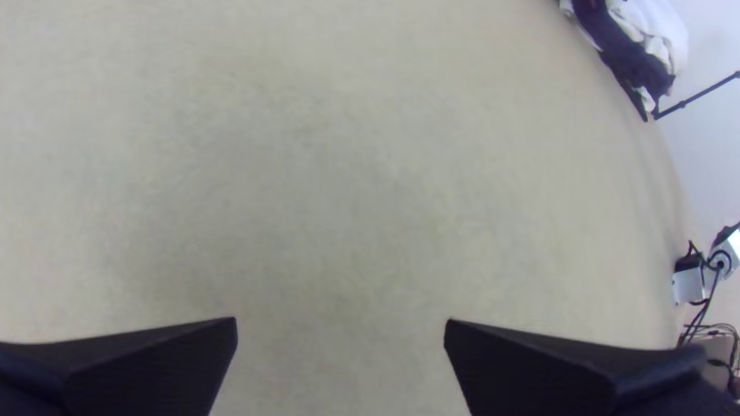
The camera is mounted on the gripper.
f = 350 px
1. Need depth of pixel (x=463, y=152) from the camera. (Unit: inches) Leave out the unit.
10.4
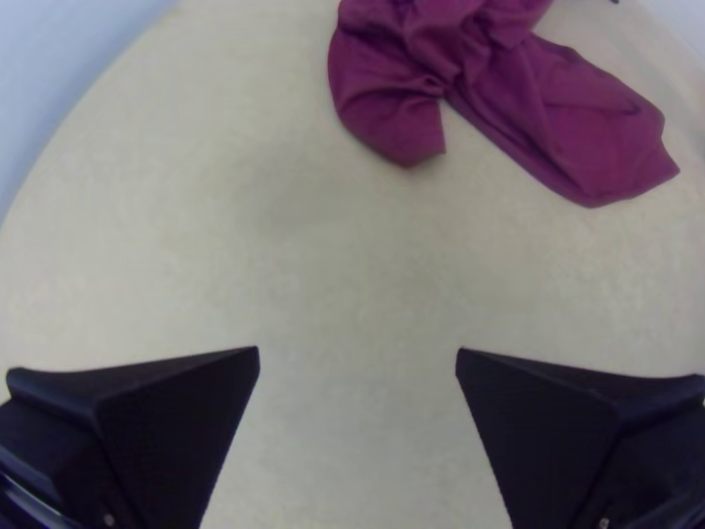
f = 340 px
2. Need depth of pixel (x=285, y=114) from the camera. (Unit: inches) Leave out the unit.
9.8
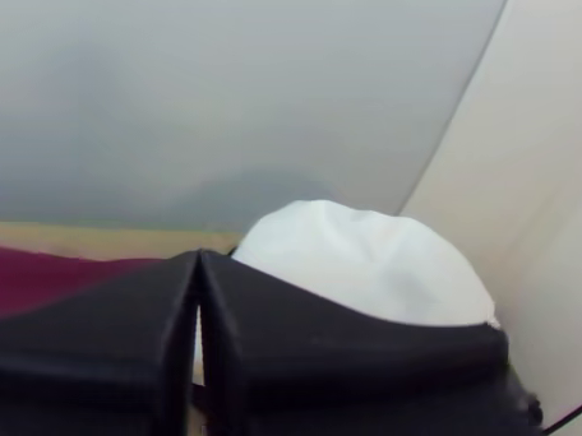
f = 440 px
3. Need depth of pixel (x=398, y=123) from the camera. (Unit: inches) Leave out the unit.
26.4
